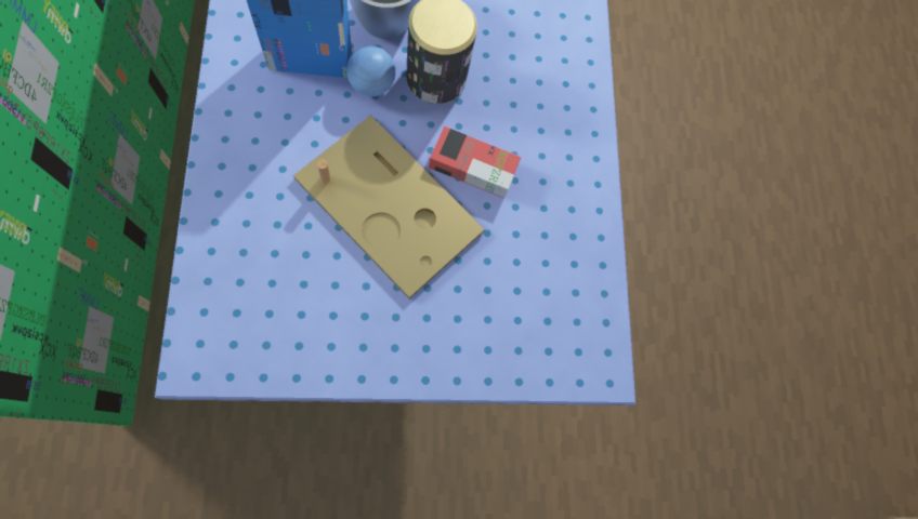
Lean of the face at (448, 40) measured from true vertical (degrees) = 90
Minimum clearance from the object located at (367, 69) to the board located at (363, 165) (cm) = 2.2
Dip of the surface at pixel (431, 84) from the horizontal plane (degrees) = 90
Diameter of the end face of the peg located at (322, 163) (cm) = 1.1
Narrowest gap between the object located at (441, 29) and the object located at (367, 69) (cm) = 1.3
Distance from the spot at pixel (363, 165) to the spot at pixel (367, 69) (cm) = 10.8
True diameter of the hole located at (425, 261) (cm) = 1.4
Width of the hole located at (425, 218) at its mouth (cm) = 2.5
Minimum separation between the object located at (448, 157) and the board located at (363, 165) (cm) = 0.7
